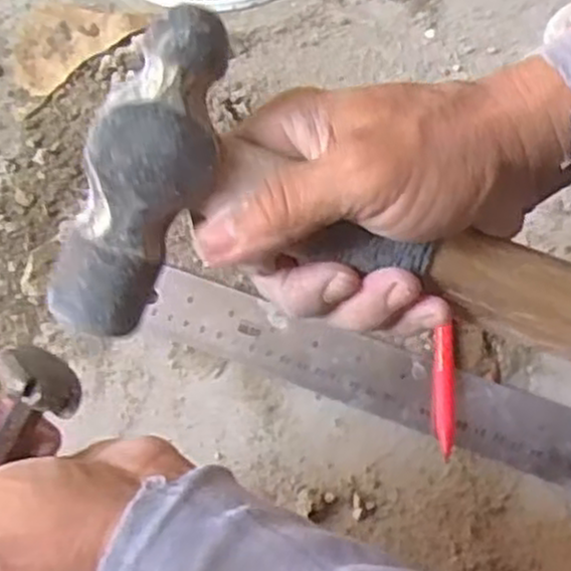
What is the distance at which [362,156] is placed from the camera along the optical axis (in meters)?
0.24

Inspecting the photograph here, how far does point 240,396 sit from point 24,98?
24.8 cm

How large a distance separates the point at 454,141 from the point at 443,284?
0.06 meters

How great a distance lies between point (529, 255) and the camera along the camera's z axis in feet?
0.95

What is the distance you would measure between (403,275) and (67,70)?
0.34m

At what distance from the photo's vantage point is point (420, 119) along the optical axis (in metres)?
0.25

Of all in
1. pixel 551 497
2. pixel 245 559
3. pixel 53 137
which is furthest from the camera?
pixel 53 137

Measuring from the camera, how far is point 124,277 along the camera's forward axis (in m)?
0.26

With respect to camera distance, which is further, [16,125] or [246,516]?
[16,125]

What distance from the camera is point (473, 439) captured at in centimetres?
43.1

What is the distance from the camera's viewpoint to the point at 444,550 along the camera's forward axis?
41.7cm

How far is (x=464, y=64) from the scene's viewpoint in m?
0.53

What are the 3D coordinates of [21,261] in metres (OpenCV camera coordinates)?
(-0.158, -0.014, 0.470)

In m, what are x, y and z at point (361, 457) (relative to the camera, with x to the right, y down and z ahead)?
(0.040, 0.091, 0.435)

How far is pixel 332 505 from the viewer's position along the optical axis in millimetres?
422

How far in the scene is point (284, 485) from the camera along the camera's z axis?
43.0cm

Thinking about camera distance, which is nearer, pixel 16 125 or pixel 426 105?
pixel 426 105

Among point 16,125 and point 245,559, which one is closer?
point 245,559

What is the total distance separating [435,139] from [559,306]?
0.09 metres

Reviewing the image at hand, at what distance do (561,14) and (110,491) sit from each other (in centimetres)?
45.3

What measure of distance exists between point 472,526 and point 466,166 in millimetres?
240

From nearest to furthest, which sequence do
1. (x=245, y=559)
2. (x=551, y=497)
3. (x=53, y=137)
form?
(x=245, y=559) → (x=551, y=497) → (x=53, y=137)

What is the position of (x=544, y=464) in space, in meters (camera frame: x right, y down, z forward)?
(0.135, 0.093, 0.428)
